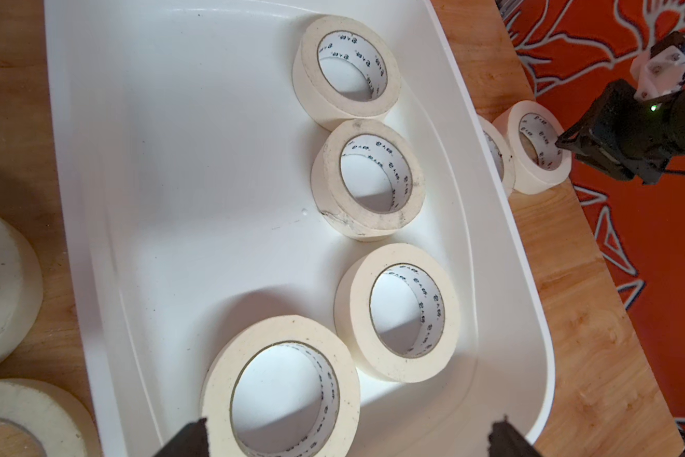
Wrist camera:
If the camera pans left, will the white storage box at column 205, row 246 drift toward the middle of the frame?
yes

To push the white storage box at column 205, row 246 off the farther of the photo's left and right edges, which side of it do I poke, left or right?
left

